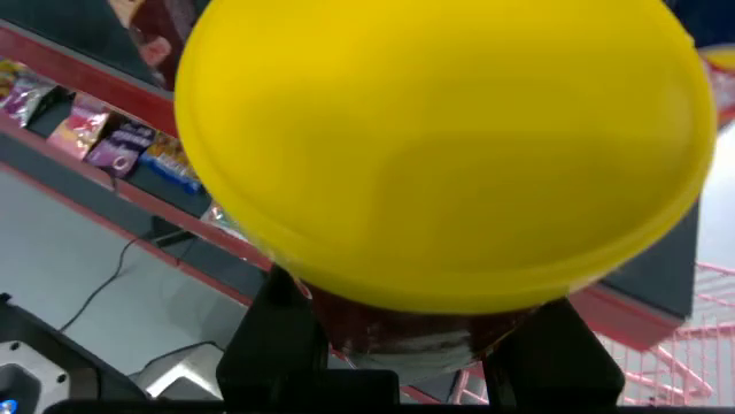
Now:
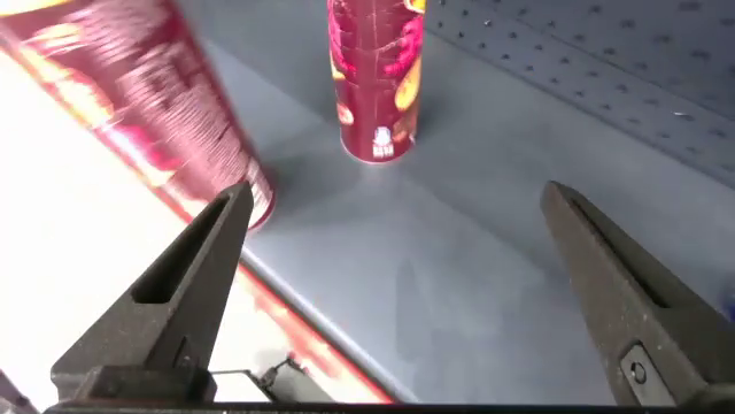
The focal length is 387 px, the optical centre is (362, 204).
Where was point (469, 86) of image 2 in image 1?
out of view
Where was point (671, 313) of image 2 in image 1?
on the gripper
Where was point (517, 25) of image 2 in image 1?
out of view
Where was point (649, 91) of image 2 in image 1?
out of view
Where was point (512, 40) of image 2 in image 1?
out of view
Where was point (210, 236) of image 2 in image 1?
on the gripper
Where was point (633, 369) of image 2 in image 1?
on the gripper
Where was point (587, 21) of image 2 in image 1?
out of view
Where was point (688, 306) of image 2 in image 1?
on the gripper
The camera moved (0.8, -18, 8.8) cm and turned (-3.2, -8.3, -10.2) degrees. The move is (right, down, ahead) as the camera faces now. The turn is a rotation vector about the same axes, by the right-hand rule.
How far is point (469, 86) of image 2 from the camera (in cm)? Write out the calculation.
In image 1: out of view, so can't triangulate
Depth: about 37.4 cm
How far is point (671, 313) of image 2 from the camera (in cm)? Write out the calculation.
In image 1: it moves with the camera, so can't triangulate
Depth: about 7.5 cm
